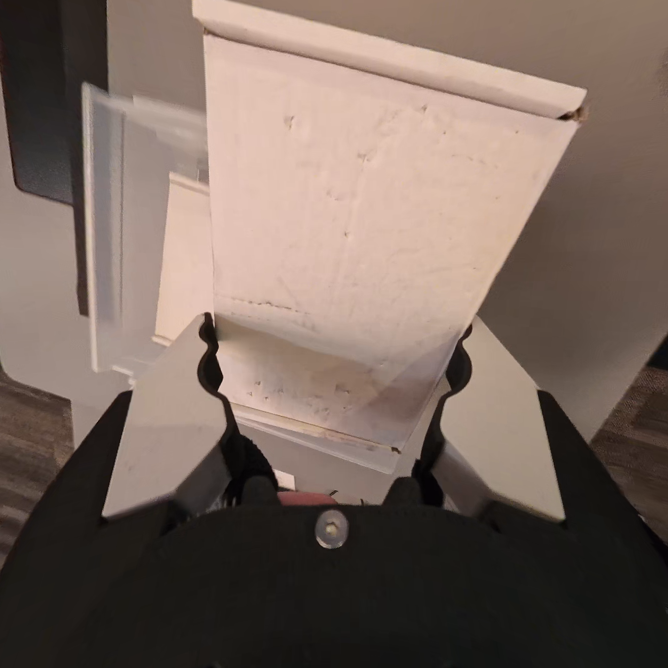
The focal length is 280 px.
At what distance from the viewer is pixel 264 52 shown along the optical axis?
0.075 meters

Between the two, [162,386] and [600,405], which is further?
[600,405]

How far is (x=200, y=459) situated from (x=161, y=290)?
25.5 centimetres

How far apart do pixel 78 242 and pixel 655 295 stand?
0.597 meters

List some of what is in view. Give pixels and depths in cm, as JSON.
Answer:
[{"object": "shut white mailer box", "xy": [368, 216], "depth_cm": 9.3}]

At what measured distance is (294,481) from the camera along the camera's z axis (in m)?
0.482

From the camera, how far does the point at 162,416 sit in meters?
0.075

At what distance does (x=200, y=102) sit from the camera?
0.263 meters

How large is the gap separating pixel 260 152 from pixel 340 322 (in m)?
0.064

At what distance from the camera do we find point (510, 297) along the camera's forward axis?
0.272m

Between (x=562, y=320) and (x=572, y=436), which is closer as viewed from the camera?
(x=572, y=436)

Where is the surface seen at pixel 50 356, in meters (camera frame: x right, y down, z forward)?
(-0.394, 0.032, 0.389)

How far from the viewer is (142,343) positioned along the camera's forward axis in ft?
0.943

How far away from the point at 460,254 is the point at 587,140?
24.5 centimetres

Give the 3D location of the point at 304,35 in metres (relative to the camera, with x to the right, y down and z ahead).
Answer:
(-0.007, -0.075, 0.071)

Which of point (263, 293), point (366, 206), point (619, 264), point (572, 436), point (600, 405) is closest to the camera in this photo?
point (572, 436)

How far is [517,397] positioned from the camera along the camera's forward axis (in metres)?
0.080

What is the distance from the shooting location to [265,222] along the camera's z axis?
9.8 centimetres
